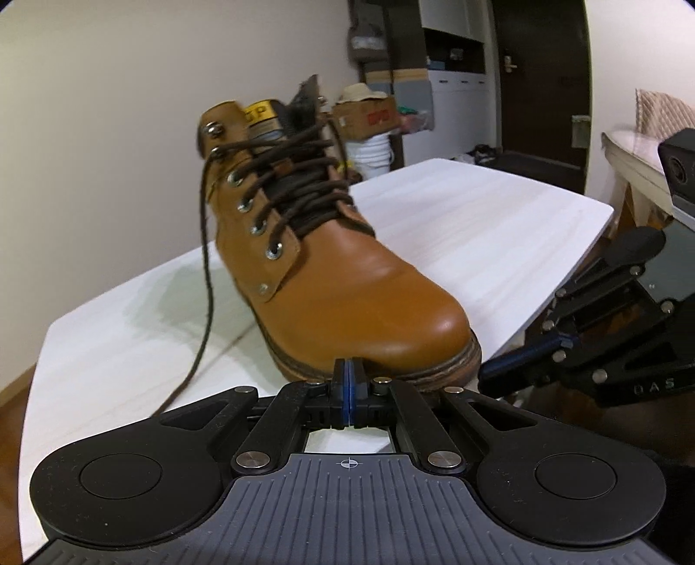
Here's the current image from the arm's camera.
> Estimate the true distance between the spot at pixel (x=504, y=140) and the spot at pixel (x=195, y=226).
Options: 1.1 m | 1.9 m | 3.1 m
3.1 m
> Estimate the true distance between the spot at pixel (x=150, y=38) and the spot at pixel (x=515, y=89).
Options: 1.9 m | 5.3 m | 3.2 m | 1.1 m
3.2 m
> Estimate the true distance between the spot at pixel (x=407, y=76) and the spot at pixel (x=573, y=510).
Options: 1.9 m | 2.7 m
2.7 m
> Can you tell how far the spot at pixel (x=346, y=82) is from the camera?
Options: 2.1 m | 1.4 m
2.1 m
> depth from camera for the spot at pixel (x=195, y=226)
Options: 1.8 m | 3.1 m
1.8 m
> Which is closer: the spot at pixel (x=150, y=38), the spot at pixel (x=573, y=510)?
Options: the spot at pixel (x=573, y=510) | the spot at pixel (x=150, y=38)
the spot at pixel (x=573, y=510)
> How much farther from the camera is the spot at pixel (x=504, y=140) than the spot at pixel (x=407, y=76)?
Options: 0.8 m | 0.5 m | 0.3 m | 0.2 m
0.8 m
